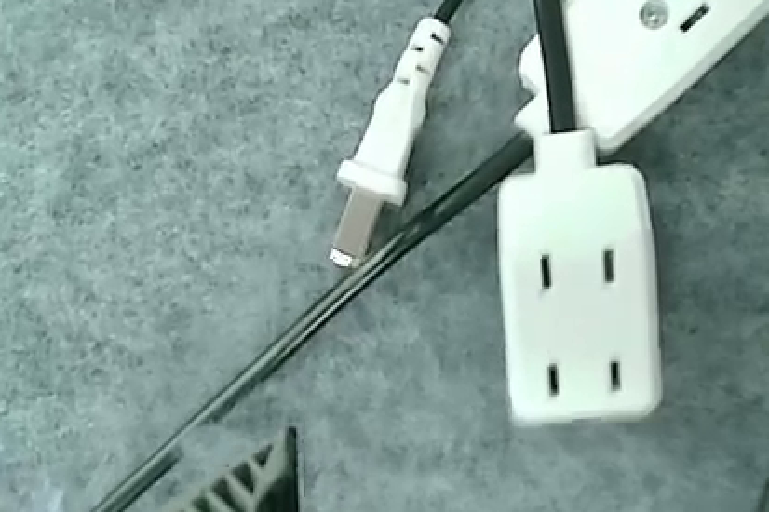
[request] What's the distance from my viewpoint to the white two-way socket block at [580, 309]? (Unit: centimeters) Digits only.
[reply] 16.2
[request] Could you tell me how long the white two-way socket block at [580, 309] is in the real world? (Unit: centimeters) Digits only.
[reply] 5.6
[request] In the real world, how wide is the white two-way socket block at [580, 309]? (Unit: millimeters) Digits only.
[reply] 30
